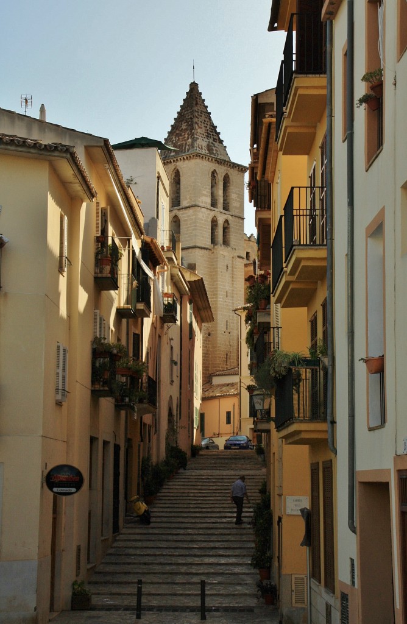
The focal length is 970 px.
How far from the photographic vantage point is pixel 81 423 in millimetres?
21719

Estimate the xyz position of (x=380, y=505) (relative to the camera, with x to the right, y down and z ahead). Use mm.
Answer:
(2072, 2264, 11398)

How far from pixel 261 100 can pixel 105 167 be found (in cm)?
570

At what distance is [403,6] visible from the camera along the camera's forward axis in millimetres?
9633

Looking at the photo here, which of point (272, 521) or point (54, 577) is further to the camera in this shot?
point (272, 521)

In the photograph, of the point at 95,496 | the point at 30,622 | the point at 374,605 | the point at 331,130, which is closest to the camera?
the point at 374,605

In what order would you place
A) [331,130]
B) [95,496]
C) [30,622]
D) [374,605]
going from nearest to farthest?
[374,605] < [331,130] < [30,622] < [95,496]

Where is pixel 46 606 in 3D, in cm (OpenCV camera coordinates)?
(-298, 558, 1847)

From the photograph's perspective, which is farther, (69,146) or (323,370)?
(69,146)

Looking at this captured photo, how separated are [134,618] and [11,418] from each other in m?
5.04

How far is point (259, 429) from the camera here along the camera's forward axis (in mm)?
27094

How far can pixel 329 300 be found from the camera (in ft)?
45.1

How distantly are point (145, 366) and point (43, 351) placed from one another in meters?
7.68

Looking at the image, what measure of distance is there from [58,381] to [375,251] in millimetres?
10098

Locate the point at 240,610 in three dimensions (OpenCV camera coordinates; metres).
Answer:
(0.81, 6.47, 21.09)

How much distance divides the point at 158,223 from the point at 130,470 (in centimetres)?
1093

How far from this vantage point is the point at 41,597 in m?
18.0

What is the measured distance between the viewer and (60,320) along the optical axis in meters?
20.2

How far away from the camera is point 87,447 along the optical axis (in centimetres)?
2236

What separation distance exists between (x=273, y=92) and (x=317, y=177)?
35.4 feet

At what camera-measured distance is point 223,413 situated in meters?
74.1

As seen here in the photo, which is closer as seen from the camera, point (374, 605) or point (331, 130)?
point (374, 605)

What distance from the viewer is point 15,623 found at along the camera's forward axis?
17500 millimetres
